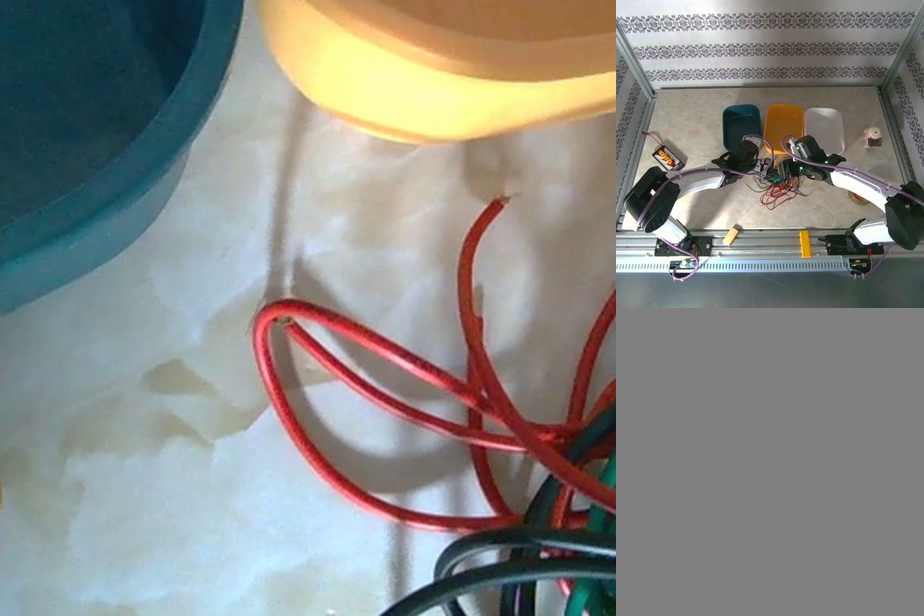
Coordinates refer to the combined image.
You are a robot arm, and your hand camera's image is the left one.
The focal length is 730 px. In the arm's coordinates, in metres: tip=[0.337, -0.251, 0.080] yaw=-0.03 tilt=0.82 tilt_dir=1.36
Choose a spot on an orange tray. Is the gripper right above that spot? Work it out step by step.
Orange tray: at (509, 72)
Spot straight below the gripper: (293, 470)
Error right in the picture ≈ 0.024 m
Error up in the picture ≈ 0.061 m
Picture right, in the arm's axes = (cos(yaw), sin(yaw)) = (cos(-0.03), sin(-0.03)) = (1.000, -0.030)
Picture up, in the arm's axes = (-sin(yaw), cos(yaw)) = (0.030, 1.000)
Move = error right × picture right + error up × picture up = 0.024 × (1.000, -0.030) + 0.061 × (0.030, 1.000) = (0.026, 0.060) m
Goal = tip + move = (0.337, -0.251) + (0.026, 0.060) = (0.363, -0.191) m
Distance to move = √(0.026² + 0.060²) = 0.065 m
Lined up (within 0.02 m)? 0.065 ≥ 0.02, so no
